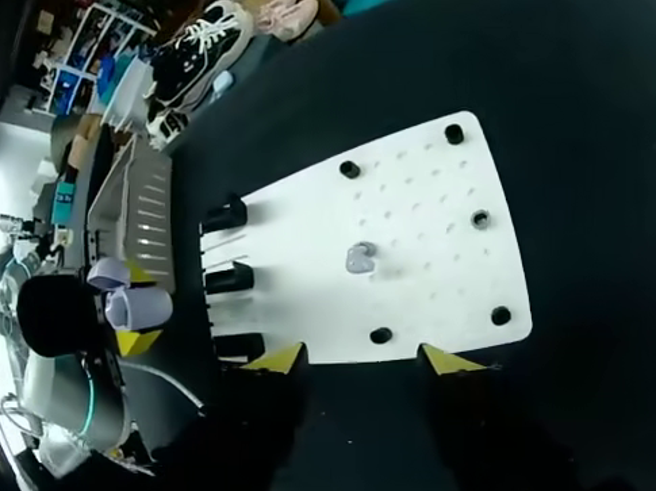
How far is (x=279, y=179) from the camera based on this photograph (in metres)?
0.261

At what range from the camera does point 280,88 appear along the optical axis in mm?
276

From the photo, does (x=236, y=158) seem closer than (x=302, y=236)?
No

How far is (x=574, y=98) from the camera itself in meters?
0.128

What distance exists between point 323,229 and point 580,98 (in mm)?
228

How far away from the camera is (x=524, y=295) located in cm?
14.2

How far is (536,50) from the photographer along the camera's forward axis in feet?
0.465

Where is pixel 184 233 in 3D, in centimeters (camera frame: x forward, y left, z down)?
(34.8, 19.3, -1.5)

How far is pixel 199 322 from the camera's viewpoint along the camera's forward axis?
1.038ft

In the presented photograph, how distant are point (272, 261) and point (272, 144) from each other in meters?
0.118

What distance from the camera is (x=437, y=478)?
162mm

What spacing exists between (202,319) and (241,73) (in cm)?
51.7

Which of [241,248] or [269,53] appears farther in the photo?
[269,53]

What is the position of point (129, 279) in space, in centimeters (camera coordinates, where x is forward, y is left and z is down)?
(12.7, 10.9, 1.9)

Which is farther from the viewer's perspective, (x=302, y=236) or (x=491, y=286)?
(x=302, y=236)

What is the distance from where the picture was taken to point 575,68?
124 millimetres

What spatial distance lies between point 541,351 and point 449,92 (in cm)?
19.8
